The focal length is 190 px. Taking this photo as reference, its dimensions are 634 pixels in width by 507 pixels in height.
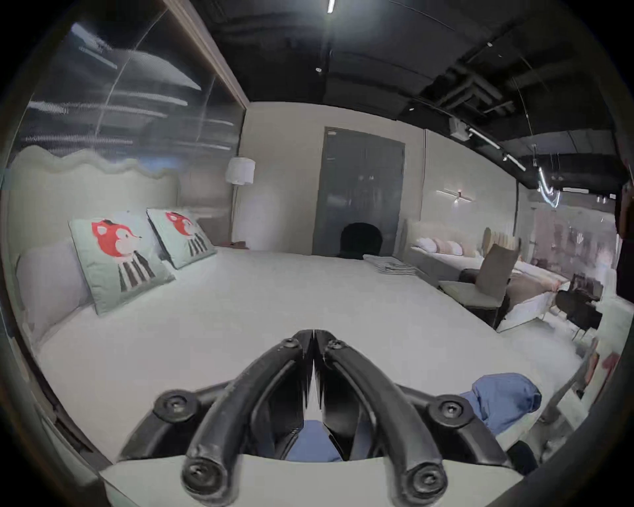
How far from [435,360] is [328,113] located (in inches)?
136.95

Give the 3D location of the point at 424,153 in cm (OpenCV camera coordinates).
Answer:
(199.9, -188.0, 283.4)

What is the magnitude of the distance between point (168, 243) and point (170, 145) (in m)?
1.010

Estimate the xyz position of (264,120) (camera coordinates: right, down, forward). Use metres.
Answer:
(-0.895, -2.251, 2.576)

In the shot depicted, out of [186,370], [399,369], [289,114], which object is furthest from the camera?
[289,114]

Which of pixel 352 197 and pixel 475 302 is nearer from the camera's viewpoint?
pixel 475 302

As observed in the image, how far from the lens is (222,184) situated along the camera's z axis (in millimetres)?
2333

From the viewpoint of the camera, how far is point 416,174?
9.590 ft

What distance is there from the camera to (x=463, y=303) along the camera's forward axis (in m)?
1.004

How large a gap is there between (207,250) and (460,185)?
14.240ft

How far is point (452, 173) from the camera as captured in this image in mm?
2923

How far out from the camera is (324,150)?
2.764m

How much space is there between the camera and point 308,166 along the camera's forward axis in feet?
9.191

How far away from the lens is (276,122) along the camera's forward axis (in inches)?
102.37

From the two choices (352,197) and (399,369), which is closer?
(399,369)

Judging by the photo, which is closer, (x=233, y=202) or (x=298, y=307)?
(x=298, y=307)

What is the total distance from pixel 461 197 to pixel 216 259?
4.289 metres

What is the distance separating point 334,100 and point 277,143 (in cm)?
123.8

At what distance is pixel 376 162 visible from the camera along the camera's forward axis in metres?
2.852

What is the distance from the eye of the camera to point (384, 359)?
0.420 m

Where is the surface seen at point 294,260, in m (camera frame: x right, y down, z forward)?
(-0.158, 0.052, 1.271)

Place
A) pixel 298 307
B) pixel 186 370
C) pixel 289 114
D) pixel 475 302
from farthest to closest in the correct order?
1. pixel 289 114
2. pixel 475 302
3. pixel 298 307
4. pixel 186 370

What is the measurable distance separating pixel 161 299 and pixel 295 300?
1.730 ft
